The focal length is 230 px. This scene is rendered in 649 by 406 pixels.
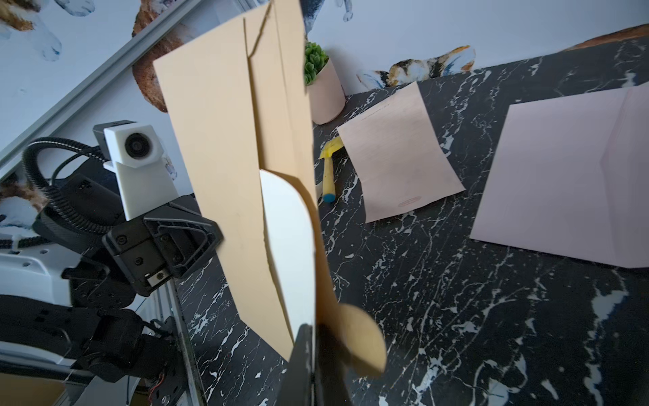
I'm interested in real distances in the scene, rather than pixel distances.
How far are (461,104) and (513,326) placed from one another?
0.341 metres

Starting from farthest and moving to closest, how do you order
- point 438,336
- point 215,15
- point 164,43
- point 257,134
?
1. point 215,15
2. point 164,43
3. point 438,336
4. point 257,134

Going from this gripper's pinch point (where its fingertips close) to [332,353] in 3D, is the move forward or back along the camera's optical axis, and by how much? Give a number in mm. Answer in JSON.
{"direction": "back", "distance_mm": 21}

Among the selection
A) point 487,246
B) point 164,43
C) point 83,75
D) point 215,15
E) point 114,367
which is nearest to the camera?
point 487,246

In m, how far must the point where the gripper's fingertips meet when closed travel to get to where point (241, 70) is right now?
0.113

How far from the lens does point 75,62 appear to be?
1.660 feet

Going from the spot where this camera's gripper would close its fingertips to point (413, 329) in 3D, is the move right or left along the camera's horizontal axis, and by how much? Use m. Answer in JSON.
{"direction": "right", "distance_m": 0.107}

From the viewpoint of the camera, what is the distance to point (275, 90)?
96 millimetres

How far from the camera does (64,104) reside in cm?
49.7

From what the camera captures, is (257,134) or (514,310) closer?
(257,134)

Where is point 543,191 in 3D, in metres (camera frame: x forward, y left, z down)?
(0.251, -0.253, -0.014)

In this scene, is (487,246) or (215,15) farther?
(215,15)

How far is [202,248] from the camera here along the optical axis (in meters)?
0.196

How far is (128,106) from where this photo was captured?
0.577m

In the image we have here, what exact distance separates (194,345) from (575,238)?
0.575 metres

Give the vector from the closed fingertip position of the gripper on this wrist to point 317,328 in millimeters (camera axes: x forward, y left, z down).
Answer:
(-9, 0, -7)

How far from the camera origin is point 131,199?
20.2 centimetres

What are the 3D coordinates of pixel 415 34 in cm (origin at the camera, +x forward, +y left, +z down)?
(47.5, -21.2, -33.4)

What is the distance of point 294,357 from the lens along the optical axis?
2.90 inches

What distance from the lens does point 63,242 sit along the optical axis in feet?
0.758

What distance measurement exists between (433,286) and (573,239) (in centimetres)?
13.0

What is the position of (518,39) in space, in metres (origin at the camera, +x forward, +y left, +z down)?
(0.381, -0.342, -0.259)

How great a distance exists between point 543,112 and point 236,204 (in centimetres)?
40.7

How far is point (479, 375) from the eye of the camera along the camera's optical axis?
20.0 cm

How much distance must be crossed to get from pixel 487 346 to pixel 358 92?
65.6 centimetres

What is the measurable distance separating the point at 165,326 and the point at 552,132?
756 mm

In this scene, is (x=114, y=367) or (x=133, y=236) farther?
(x=114, y=367)
